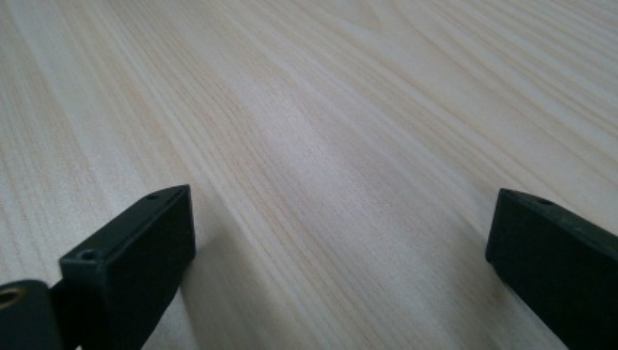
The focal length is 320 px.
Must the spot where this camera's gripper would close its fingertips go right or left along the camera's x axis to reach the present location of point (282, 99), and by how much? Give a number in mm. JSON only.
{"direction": "left", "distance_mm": 19}

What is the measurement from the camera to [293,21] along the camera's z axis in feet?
0.49

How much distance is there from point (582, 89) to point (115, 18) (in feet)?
0.69

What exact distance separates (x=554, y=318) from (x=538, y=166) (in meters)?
0.06

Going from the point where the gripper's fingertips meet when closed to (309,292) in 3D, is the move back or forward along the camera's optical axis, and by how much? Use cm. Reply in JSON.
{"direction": "back", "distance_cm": 2.0}

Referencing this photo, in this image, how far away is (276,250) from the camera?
99 millimetres

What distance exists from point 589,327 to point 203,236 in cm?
9.7

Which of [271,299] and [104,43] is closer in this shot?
[271,299]

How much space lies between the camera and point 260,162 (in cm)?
11.3

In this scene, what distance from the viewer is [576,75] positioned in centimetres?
13.1

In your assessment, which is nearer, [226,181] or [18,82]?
[226,181]

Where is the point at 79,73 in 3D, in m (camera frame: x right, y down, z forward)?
(-0.098, -0.043, 0.135)

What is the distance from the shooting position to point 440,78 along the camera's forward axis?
131 mm

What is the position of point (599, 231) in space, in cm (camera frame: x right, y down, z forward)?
(5.9, 1.1, 6.3)

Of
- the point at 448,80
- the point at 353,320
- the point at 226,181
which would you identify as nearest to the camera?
the point at 353,320

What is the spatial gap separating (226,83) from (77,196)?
6.8cm

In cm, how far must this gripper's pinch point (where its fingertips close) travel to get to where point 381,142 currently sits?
2.6

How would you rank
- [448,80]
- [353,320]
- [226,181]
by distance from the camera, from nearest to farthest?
[353,320]
[226,181]
[448,80]

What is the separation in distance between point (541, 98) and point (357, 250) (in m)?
0.10

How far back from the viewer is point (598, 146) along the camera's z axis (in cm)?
11.5

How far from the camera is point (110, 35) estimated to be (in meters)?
0.15

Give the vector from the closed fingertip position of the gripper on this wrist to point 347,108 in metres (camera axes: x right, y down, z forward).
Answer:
(0.006, -0.032, 0.011)

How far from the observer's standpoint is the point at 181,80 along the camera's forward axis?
132 millimetres

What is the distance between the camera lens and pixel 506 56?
13.6cm

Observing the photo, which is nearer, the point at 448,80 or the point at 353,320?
the point at 353,320

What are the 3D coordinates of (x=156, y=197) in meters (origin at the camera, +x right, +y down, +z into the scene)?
(-0.034, 0.005, 0.071)

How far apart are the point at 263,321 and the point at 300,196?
4.0 cm
